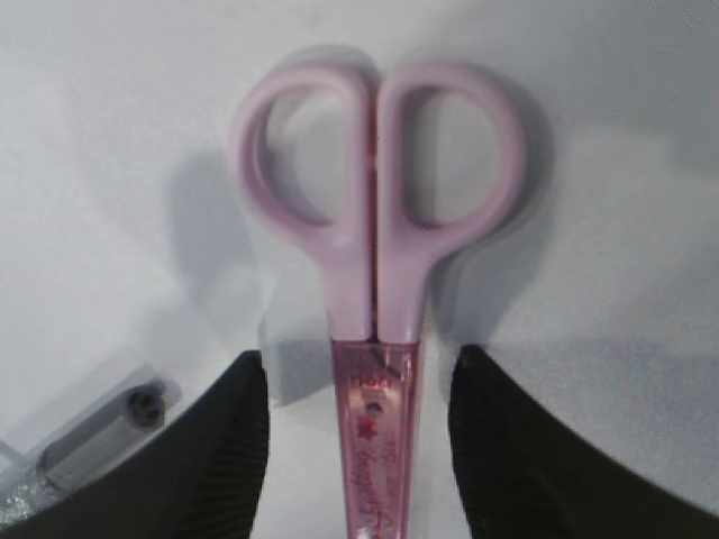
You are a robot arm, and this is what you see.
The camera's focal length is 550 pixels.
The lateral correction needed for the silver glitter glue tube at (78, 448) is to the left.
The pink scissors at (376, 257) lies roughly 1in from the fingertips.
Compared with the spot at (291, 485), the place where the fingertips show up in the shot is higher.
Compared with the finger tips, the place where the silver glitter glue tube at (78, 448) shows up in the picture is lower.
